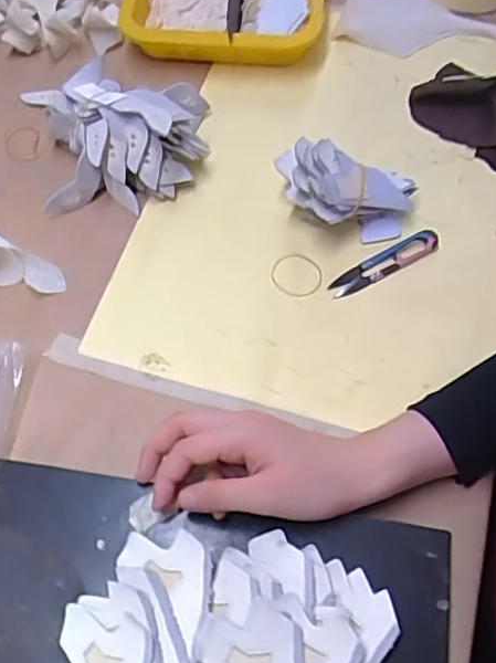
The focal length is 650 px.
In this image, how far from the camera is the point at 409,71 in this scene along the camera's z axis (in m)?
0.631

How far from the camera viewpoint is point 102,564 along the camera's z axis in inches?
16.20

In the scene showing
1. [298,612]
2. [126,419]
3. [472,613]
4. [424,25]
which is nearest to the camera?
[298,612]

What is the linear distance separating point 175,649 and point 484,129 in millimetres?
494

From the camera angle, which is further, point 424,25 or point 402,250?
point 424,25

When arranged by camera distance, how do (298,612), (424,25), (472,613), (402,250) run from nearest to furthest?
1. (298,612)
2. (472,613)
3. (402,250)
4. (424,25)

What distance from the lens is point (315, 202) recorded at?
0.514 m

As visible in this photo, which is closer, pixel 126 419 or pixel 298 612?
pixel 298 612

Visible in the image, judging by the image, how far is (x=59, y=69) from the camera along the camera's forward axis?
0.661 metres

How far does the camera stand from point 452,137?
59.2 cm

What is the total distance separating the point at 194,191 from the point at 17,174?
0.167 meters

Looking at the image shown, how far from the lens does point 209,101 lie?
62.0cm

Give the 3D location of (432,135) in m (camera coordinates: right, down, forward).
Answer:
(0.168, -0.179, 0.592)

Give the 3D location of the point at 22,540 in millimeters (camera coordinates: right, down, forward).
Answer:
(-144, 134, 417)

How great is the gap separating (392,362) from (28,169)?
1.214 ft

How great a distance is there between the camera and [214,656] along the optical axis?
1.181ft

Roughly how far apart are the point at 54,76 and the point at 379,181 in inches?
14.17

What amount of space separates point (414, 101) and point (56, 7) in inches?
15.65

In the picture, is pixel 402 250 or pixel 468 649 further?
pixel 402 250

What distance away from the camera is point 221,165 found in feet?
1.914

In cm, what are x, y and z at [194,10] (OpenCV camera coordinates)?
(-5.5, -33.1, 66.2)

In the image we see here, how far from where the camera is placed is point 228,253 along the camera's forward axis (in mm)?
542

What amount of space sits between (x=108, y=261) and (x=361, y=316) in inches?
8.43
